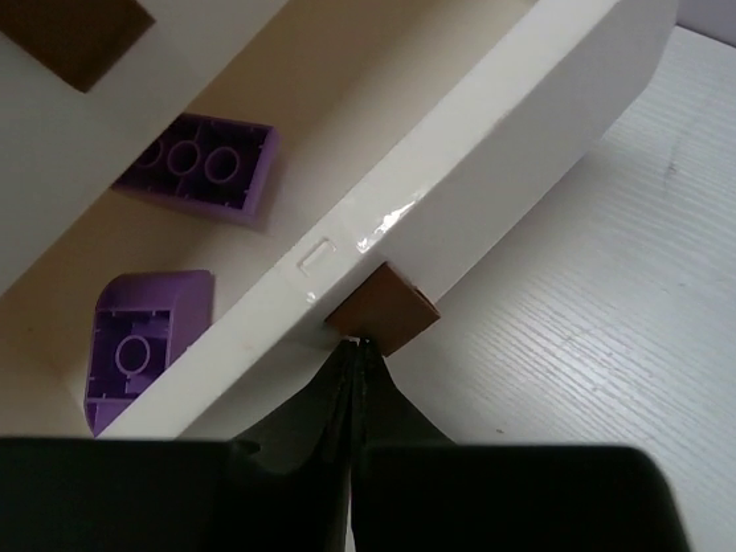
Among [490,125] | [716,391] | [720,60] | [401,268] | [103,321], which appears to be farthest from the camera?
[720,60]

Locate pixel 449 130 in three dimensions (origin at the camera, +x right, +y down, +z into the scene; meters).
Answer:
(0.019, -0.034, 0.121)

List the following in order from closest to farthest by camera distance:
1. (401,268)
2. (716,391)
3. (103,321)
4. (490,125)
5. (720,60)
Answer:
(490,125)
(401,268)
(103,321)
(716,391)
(720,60)

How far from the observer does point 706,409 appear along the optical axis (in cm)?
21.2

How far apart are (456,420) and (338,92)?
15.7cm

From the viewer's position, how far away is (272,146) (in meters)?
0.206

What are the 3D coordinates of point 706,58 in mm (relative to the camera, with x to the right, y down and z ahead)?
(163, -105, 248)

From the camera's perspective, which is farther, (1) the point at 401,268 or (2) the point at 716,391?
(2) the point at 716,391

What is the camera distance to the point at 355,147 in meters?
0.220

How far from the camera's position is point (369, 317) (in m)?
0.136

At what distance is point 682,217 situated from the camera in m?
0.233

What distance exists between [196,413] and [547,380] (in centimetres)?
16.4

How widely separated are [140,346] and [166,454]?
16.7cm

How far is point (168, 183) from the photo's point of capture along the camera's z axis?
216 millimetres

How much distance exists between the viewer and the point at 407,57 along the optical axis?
0.219 m

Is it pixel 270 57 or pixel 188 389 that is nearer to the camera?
pixel 188 389

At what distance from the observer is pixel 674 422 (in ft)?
0.703

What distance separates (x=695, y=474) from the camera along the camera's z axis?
0.207m

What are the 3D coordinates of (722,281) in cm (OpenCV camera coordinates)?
(15.6, 0.2, 22.2)

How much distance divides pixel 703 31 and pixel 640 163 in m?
0.075

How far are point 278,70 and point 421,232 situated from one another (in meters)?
0.138

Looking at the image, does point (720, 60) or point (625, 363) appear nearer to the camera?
point (625, 363)

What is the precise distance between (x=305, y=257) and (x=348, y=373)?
30 mm
